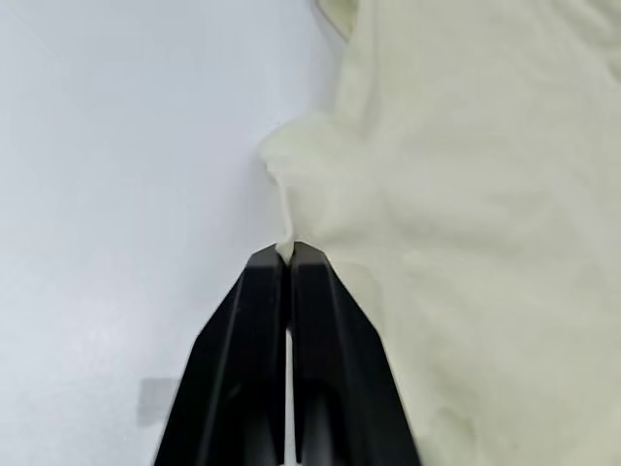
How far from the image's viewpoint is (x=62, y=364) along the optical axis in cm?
11.3

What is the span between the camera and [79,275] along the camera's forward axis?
4.76 inches

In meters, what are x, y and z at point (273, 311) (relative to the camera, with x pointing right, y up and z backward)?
(-0.008, -0.014, -0.063)

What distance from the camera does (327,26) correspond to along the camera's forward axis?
0.601 feet

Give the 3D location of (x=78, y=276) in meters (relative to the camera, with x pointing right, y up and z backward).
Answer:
(-0.096, -0.012, -0.121)

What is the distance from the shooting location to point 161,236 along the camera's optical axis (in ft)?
0.433

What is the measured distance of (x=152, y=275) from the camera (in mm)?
128

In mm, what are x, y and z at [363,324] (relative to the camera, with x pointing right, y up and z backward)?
(11, -17, -62)

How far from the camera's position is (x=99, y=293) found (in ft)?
0.398

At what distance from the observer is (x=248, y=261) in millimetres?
78

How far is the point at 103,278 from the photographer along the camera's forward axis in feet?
0.403

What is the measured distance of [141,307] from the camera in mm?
124

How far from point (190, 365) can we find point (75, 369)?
0.297 ft
